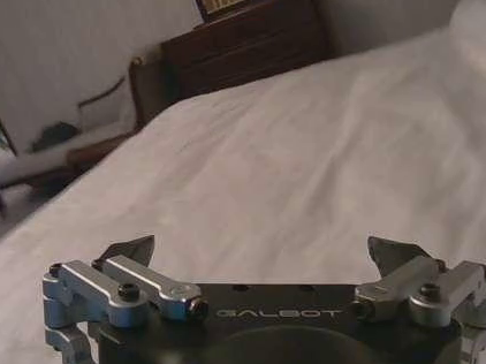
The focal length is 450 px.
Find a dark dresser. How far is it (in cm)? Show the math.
Position in the image: (278, 35)
Edge pixels: (168, 66), (321, 20)
Span in the image = sqrt((321 - 168)^2 + (66 - 20)^2) = 160 px
Actual span ≈ 111.4 cm
Depth = focal length * actual span / span in the image = 450 * 111.4 / 160 = 313.3 cm
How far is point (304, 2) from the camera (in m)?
2.866
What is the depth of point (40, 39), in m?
3.935
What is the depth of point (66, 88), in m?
4.036
